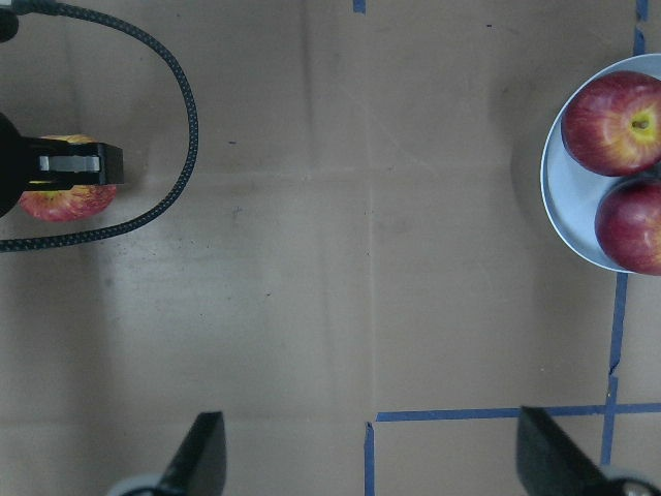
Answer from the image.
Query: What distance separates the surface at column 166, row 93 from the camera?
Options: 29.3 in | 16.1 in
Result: 16.1 in
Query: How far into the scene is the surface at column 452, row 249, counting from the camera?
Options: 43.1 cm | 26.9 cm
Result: 43.1 cm
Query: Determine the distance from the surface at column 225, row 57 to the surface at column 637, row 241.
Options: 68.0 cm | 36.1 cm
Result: 36.1 cm
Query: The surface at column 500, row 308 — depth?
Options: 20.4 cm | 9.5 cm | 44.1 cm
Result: 44.1 cm
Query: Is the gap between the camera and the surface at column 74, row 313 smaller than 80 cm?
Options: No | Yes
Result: Yes
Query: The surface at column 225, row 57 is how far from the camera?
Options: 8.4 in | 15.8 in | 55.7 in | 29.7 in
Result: 15.8 in
